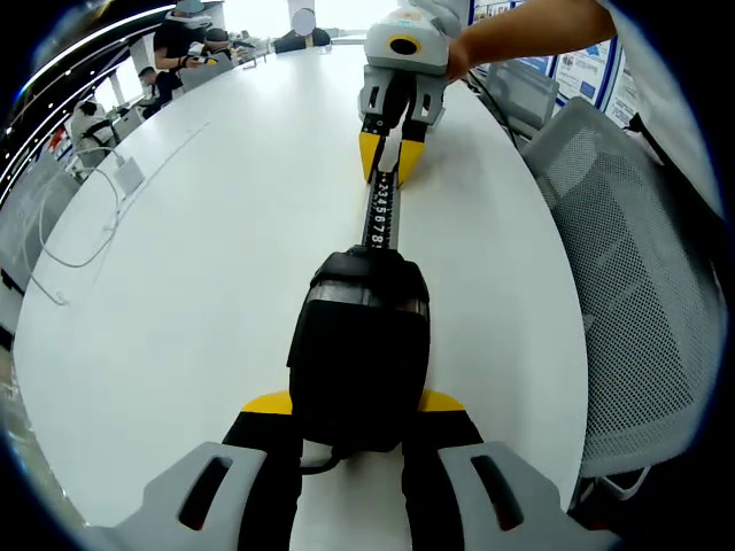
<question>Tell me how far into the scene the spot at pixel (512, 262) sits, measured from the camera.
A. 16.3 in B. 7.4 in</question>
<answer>B.</answer>
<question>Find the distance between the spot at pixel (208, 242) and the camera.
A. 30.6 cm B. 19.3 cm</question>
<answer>B.</answer>
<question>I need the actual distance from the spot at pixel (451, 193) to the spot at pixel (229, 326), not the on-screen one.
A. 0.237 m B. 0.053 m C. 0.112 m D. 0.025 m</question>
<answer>A.</answer>
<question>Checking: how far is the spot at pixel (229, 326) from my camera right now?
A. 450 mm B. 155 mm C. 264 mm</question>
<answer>B.</answer>
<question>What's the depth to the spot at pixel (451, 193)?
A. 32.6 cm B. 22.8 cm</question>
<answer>B.</answer>
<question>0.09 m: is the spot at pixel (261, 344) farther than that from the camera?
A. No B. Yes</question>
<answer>B.</answer>
